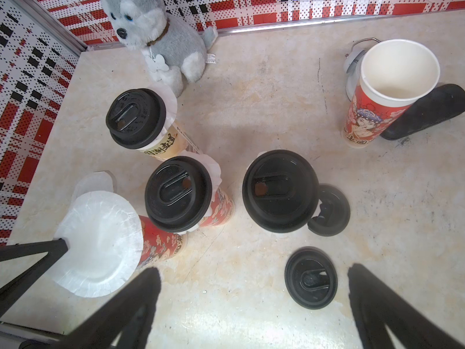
Q: Suppose a camera move to centre the cup at pixel x=144, y=127 is too large. Which side of centre will the cup at pixel x=144, y=127 end up on, left or right?
(A) right (B) left
A: A
Q: If the cup at pixel x=144, y=127 were pushed sideways toward the image's nearest edge, would it go left or right?
(A) left (B) right
A: A
Q: If objects were handed over in order from the top of the image to the bottom, which of the black lid at pixel x=179, y=190 or the cup at pixel x=144, y=127 would be handed over last?
(A) the black lid (B) the cup
A: A
Q: Cutting away the image from the bottom up, is the black lid at pixel x=179, y=190 gone before the cup at pixel x=144, y=127?
(A) yes (B) no
A: A
